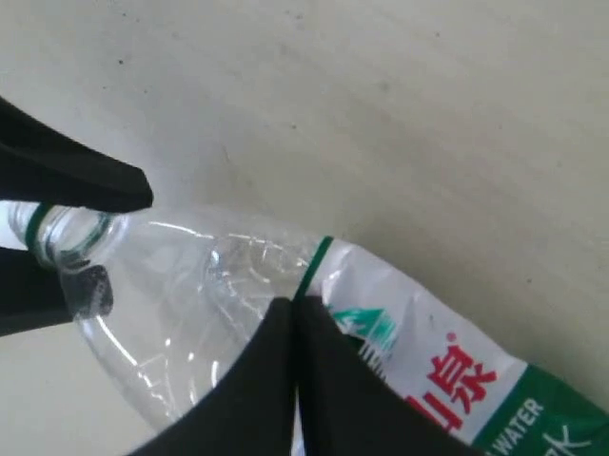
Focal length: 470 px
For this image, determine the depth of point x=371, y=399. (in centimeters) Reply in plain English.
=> From where the picture was taken, point x=371, y=399 is about 7.4 centimeters away.
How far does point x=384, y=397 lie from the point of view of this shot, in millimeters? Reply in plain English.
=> Relative to the camera, point x=384, y=397 sits at a depth of 75 millimeters.
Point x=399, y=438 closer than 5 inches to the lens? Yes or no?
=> yes
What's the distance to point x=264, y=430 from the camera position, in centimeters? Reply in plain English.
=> Relative to the camera, point x=264, y=430 sits at a depth of 6.4 centimeters.
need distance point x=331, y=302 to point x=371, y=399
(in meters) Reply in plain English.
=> Between point x=331, y=302 and point x=371, y=399, the distance is 0.047 meters.
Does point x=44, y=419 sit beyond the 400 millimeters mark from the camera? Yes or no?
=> no
